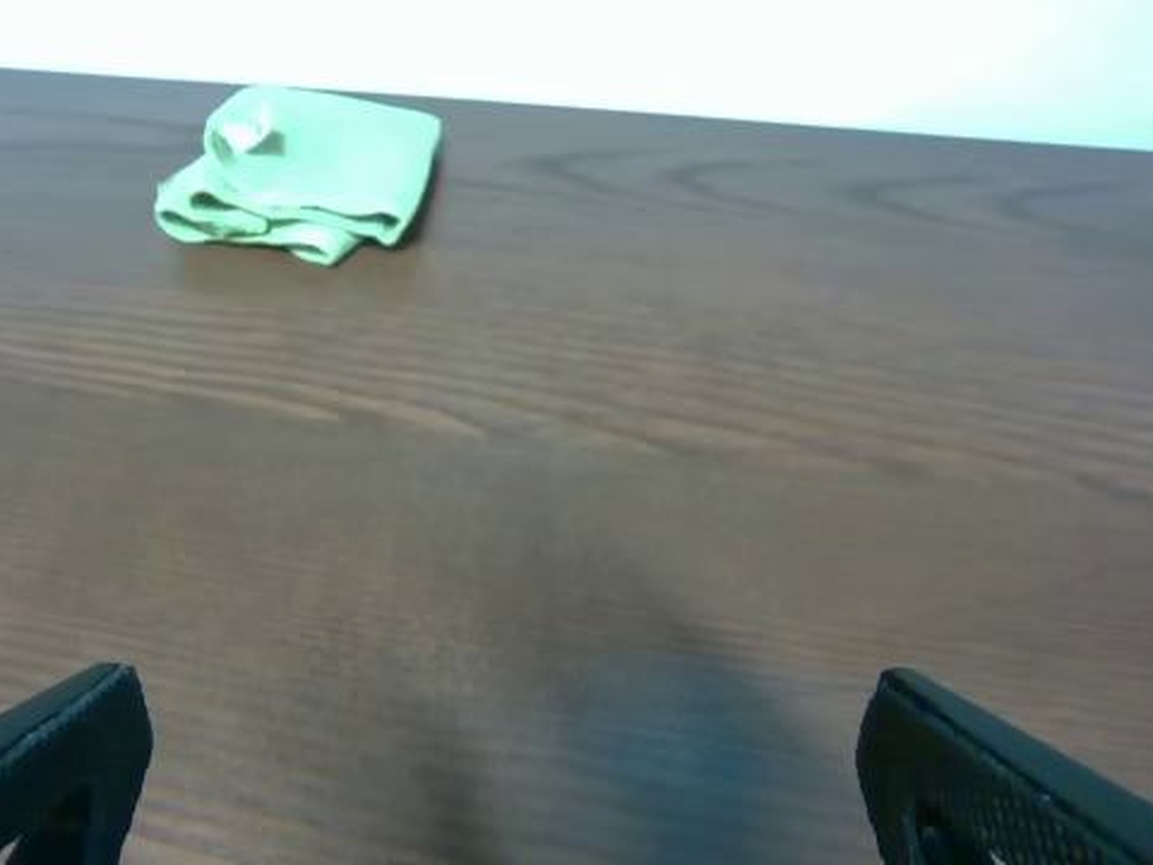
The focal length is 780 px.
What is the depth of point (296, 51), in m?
0.586
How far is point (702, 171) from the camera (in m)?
0.506
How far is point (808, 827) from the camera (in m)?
0.217
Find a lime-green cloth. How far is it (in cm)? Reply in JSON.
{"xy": [308, 176], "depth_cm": 42.5}
